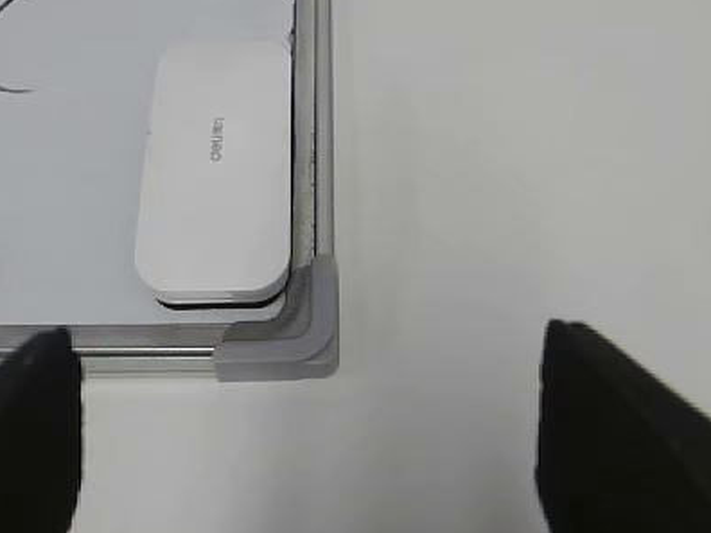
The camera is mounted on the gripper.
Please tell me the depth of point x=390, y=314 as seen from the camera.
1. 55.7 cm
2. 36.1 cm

2. 36.1 cm

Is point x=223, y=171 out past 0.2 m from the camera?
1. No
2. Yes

2. Yes

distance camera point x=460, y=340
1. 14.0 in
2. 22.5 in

1. 14.0 in

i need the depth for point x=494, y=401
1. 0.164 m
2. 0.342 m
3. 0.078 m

2. 0.342 m

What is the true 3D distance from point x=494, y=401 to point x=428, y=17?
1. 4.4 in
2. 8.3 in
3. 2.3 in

2. 8.3 in

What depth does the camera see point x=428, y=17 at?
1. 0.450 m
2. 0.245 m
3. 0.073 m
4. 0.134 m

1. 0.450 m

